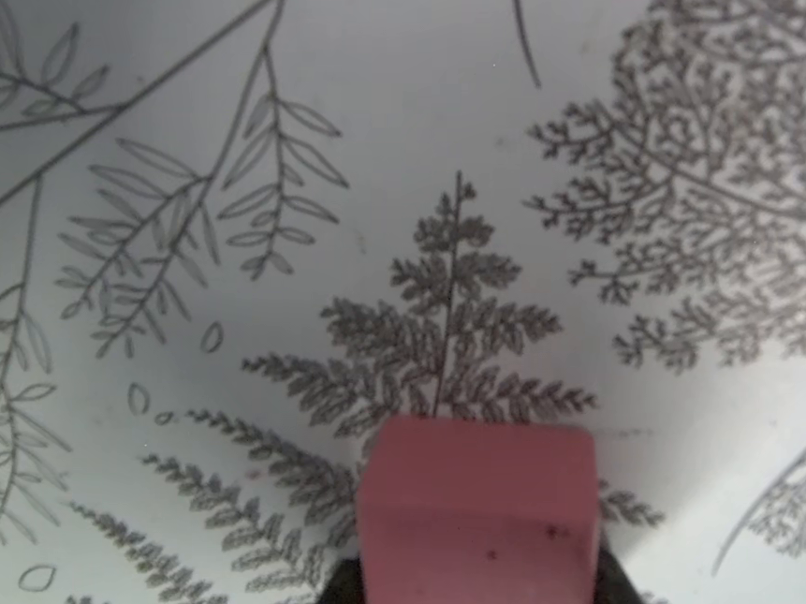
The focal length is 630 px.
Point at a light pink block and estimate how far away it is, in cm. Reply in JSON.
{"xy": [476, 516], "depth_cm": 8.0}
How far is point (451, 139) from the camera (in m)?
0.073
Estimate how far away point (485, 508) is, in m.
0.080
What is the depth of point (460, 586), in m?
0.084
